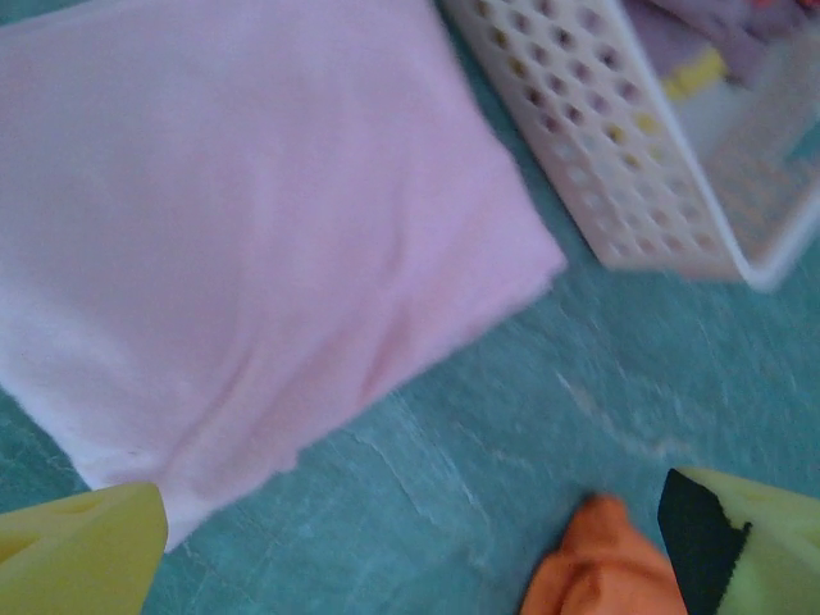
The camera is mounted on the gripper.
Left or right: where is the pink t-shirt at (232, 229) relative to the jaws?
left
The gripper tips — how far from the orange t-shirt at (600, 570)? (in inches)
8.3 inches
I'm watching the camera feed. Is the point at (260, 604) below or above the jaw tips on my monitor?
below
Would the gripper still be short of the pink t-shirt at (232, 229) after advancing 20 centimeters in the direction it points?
nope
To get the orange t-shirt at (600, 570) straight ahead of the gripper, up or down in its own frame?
down
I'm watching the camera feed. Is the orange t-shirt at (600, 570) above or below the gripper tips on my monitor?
below
